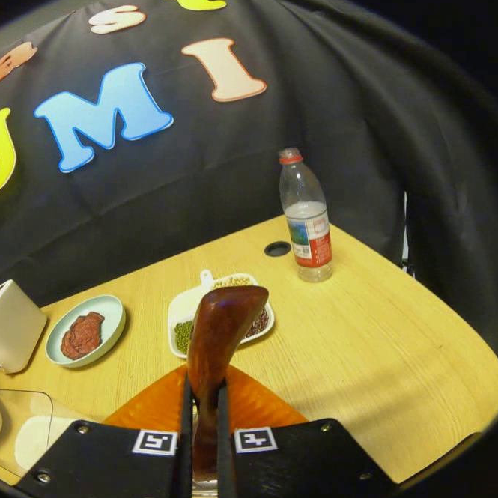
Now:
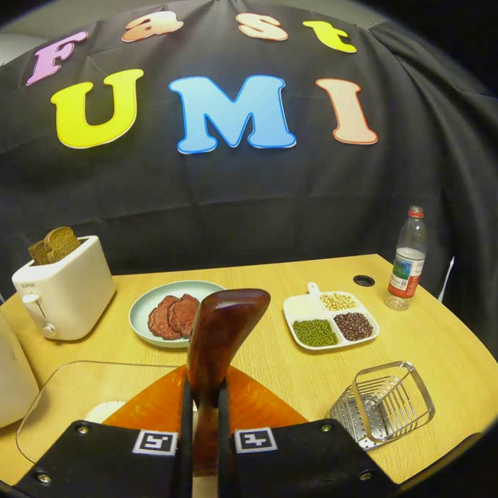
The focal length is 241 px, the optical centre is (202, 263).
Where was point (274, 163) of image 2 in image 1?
[157, 148]
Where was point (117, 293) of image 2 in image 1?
[49, 321]
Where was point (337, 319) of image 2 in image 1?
hidden
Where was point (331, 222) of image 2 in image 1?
[241, 191]
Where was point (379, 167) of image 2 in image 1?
[279, 114]
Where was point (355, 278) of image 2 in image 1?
[268, 249]
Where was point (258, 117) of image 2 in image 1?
[125, 110]
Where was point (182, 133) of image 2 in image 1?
[59, 154]
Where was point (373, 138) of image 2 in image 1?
[261, 86]
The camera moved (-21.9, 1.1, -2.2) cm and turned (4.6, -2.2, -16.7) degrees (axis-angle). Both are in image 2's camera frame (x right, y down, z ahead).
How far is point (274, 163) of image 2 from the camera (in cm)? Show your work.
Match in image 1: (157, 148)
Lens distortion: too large to triangulate
Depth by eye ≈ 61.9 cm
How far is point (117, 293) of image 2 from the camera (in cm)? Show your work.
Match in image 1: (49, 321)
Lens distortion: too large to triangulate
Depth by eye ≈ 58.1 cm
